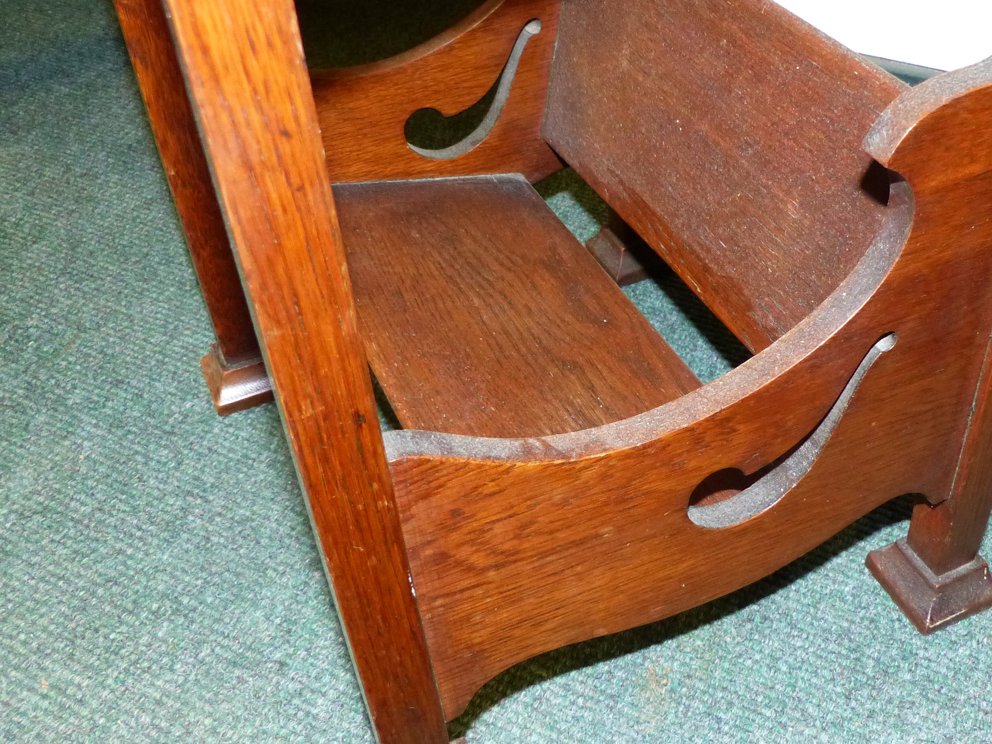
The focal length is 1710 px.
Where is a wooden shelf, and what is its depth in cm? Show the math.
Location: (494, 311)
Opposite edges: (334, 201), (653, 407)
Size in pixels = sqrt((653 - 334)**2 + (407 - 201)**2) = 380 px
Actual size ~ 19.8 cm
Depth = focal length * actual size / size in pixels = 1710 * 19.8 / 380 = 89.1 cm
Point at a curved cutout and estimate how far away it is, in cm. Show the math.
Location: (787, 464)
Opposite edges: (708, 529), (897, 342)
Size in pixels = sqrt((897 - 708)**2 + (529 - 342)**2) = 266 px
Actual size ~ 12.2 cm
Depth = focal length * actual size / size in pixels = 1710 * 12.2 / 266 = 78.4 cm
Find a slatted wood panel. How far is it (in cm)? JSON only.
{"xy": [716, 123], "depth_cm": 84.2}
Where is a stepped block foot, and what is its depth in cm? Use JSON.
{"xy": [933, 588], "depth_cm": 88.1}
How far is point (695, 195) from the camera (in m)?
0.860
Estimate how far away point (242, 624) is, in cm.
89.6
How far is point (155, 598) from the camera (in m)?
0.909
